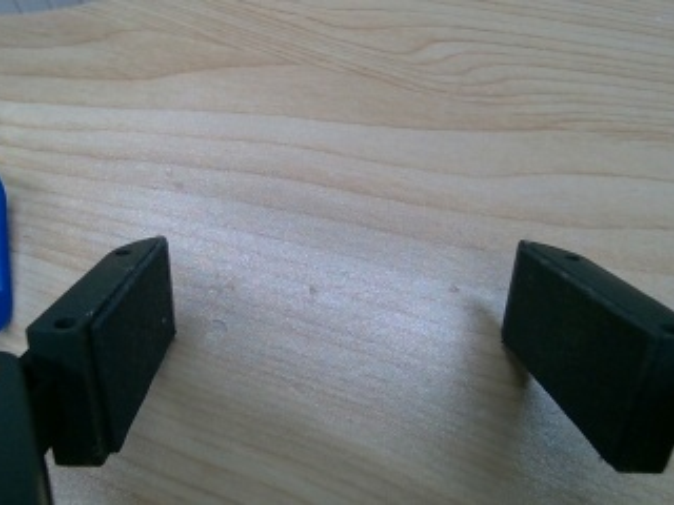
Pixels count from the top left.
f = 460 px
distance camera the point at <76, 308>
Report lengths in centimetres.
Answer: 6.3
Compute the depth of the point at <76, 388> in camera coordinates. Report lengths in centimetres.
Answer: 6.1
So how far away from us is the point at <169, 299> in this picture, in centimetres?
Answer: 9.3
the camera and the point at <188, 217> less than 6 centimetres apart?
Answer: Nope.
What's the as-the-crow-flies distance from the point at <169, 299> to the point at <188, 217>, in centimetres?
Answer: 3.0
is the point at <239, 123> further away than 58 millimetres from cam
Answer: Yep.
